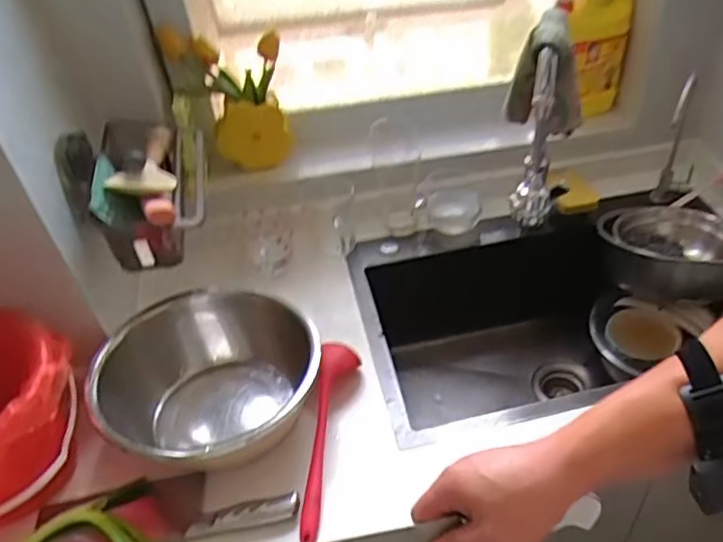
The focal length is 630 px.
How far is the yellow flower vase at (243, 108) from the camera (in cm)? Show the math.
Opposite edges: (265, 32), (265, 171)
Physical span ≈ 23.6 cm
Span in pixels = 171 − 32 = 139 px
Distance = focal length × physical span / span in pixels = 630 × 23.6 / 139 = 107.0 cm
